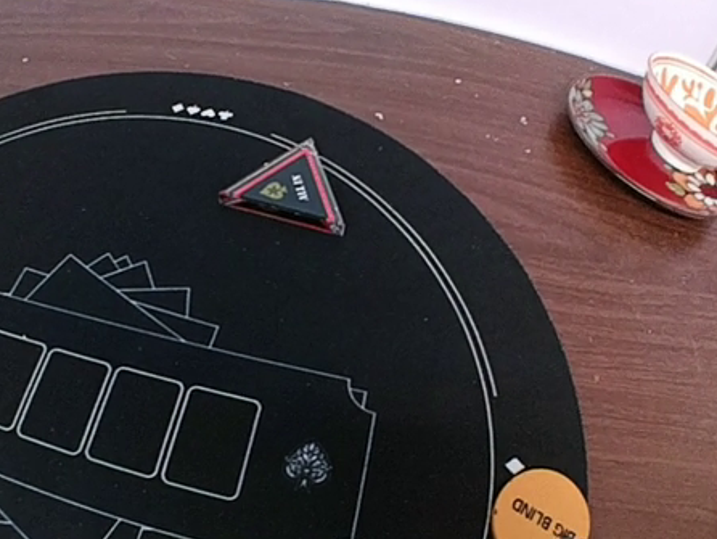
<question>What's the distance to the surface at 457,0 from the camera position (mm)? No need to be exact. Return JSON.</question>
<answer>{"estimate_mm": 470}</answer>
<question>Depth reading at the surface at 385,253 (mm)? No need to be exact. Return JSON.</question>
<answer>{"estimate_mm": 289}</answer>
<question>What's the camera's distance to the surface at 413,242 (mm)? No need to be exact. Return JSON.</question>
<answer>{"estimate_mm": 297}</answer>
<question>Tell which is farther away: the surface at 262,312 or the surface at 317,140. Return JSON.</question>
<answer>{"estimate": "surface at 317,140"}</answer>
